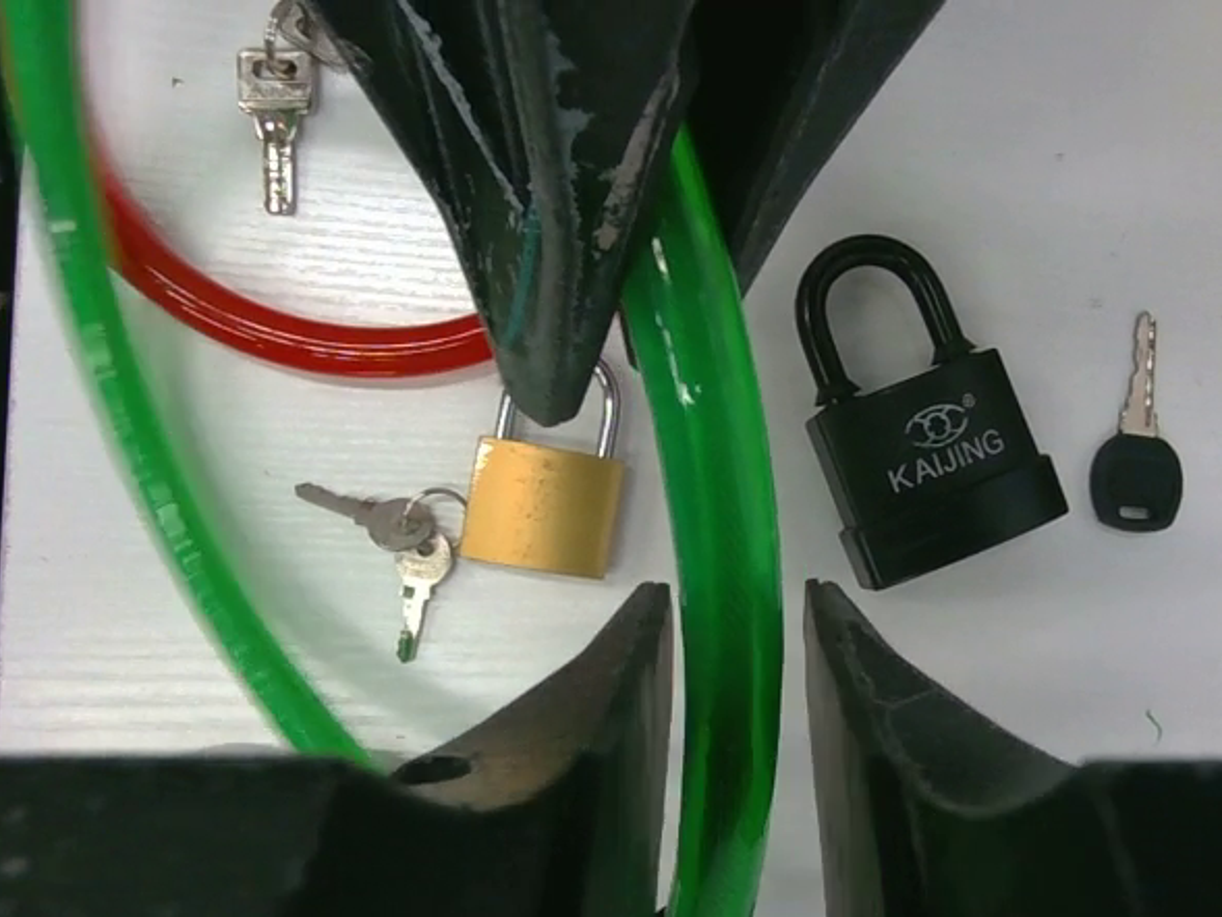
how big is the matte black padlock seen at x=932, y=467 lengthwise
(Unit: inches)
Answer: That's around 3.5 in.
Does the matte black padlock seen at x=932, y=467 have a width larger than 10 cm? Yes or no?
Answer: No.
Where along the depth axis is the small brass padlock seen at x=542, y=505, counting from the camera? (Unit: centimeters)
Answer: The depth is 22.3 cm.
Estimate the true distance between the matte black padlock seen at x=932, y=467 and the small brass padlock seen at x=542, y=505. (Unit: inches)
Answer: ~3.8 in
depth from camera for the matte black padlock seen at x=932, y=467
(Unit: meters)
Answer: Its depth is about 0.223 m.
